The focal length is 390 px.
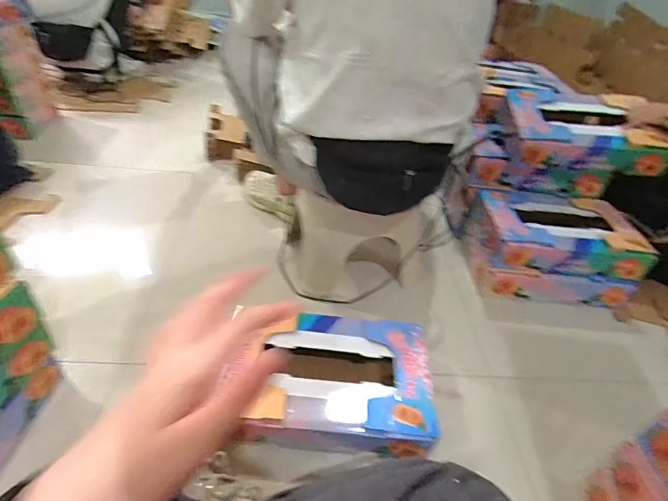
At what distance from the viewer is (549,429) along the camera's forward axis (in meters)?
0.772

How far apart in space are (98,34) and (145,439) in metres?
2.120

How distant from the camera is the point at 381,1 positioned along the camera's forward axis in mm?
611

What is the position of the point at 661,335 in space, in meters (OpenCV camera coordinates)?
(0.860, 0.223, 1.033)

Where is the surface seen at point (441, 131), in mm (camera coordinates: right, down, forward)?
(204, -227, 747)

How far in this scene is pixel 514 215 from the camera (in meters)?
1.081

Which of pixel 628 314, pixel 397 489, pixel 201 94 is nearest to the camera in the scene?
pixel 397 489

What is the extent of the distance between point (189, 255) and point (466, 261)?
32.73 inches

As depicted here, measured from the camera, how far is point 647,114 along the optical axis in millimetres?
1042

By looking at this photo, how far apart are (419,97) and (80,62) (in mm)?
1858

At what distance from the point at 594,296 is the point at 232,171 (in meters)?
1.201

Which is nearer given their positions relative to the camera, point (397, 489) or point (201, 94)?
point (397, 489)

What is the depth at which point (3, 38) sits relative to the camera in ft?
4.260

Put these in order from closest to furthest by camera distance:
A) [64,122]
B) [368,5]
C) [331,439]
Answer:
[368,5] < [331,439] < [64,122]

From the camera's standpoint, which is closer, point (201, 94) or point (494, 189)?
point (494, 189)

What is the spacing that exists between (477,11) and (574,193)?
692 mm

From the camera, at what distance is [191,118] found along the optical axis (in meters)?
1.852

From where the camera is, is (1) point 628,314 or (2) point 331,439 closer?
(2) point 331,439

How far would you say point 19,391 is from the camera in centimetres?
64.1

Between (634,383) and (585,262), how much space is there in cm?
29.5

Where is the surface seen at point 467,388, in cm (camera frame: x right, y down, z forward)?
(28.6, 29.5, 84.3)

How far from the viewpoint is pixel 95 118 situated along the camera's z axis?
1.744 m

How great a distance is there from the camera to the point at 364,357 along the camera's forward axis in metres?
0.795
